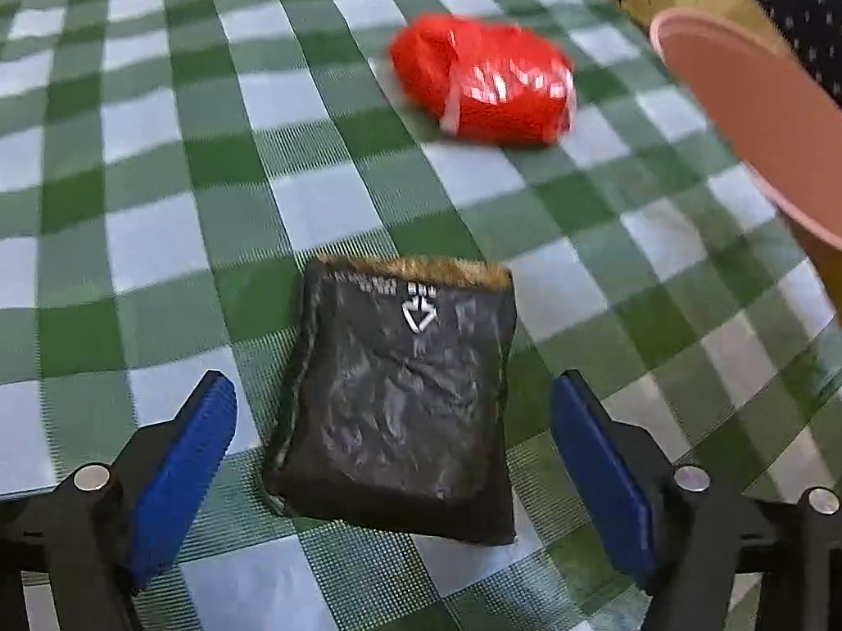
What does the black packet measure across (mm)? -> 62 mm
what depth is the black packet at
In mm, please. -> 132 mm
